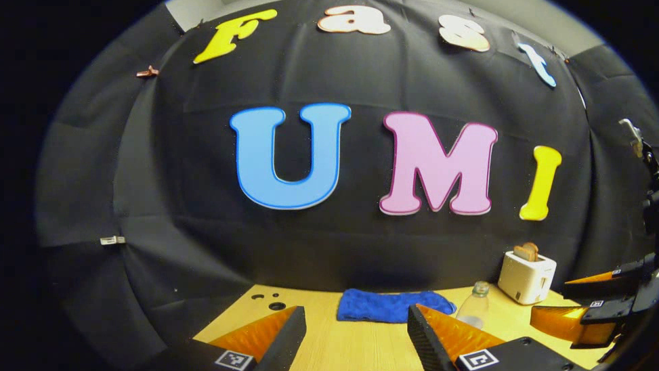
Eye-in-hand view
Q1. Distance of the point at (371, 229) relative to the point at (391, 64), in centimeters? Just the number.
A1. 57.0

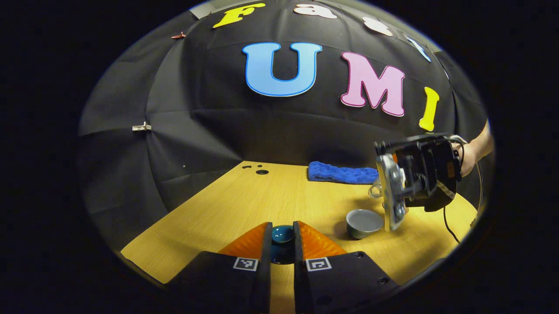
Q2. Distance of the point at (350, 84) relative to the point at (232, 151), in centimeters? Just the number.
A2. 66.7

